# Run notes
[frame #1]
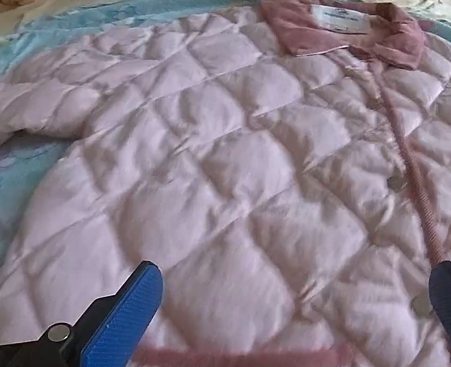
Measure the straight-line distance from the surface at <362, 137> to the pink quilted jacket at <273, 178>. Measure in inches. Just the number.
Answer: 3.8
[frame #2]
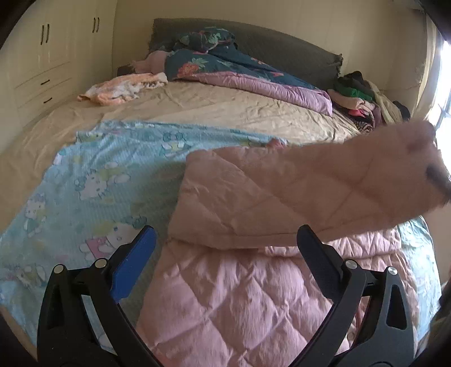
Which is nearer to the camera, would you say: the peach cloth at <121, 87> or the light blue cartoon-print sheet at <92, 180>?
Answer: light blue cartoon-print sheet
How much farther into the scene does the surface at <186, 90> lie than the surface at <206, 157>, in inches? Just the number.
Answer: 21.2
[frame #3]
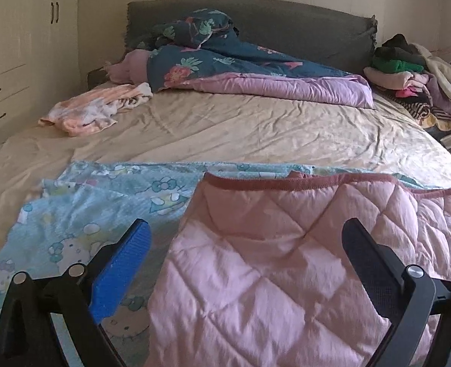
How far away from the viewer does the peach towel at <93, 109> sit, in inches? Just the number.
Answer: 30.7
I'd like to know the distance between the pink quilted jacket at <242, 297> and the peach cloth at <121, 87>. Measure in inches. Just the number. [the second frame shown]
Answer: 37.5
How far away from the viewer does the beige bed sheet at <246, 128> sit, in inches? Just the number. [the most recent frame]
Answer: 29.7
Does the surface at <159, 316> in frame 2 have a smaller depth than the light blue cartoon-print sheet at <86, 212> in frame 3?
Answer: yes
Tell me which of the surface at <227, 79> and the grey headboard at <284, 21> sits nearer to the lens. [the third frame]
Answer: surface at <227, 79>
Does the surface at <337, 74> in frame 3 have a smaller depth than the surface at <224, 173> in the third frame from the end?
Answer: no
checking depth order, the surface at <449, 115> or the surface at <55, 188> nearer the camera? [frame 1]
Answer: surface at <55, 188>
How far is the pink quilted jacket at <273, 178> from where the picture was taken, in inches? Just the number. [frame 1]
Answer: 9.5
